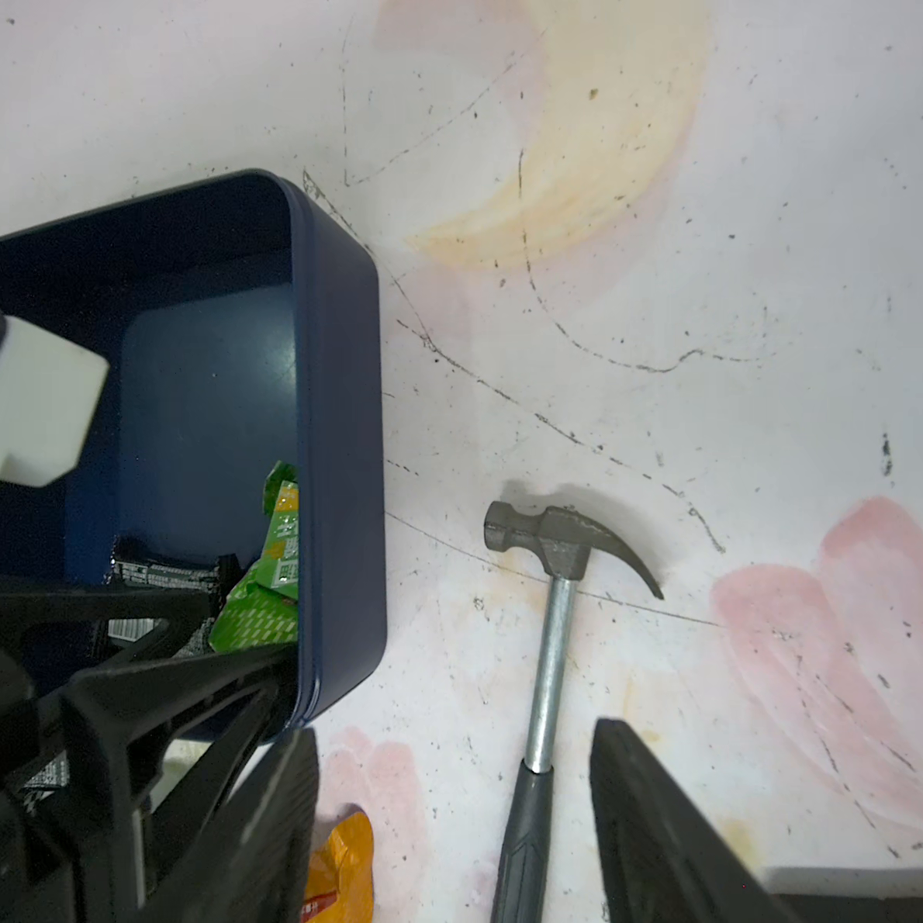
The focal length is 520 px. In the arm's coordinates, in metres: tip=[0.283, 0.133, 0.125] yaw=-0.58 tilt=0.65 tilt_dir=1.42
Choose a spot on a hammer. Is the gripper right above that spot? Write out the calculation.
Hammer: pixel (550, 629)
Going straight down, the gripper lands at: (536, 638)
Gap right in the image ≈ 0.005 m
Gap up in the image ≈ 0.003 m
Image right, in the arm's axes = (cos(yaw), sin(yaw)) = (cos(-0.58), sin(-0.58)) = (0.836, -0.548)
Image up, in the arm's axes = (-sin(yaw), cos(yaw)) = (0.548, 0.836)
Move = gap right × image right + gap up × image up = 0.005 × (0.836, -0.548) + 0.003 × (0.548, 0.836) = (0.006, 0.000) m
Goal = tip + move = (0.283, 0.133) + (0.006, 0.000) = (0.289, 0.133) m
Distance to move = √(0.006² + 0.000²) = 0.006 m
Lined up (within 0.02 m)? 0.006 < 0.02, so yes
